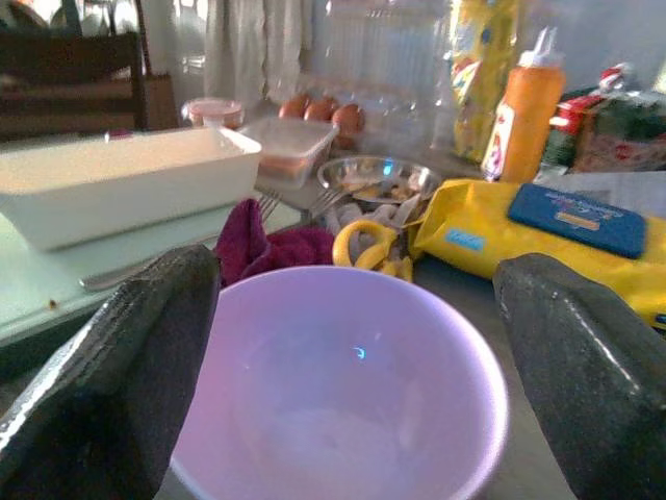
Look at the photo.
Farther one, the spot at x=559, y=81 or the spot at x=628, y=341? spot at x=559, y=81
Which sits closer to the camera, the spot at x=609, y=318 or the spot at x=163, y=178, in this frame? spot at x=609, y=318
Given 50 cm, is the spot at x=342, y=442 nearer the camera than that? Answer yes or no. Yes
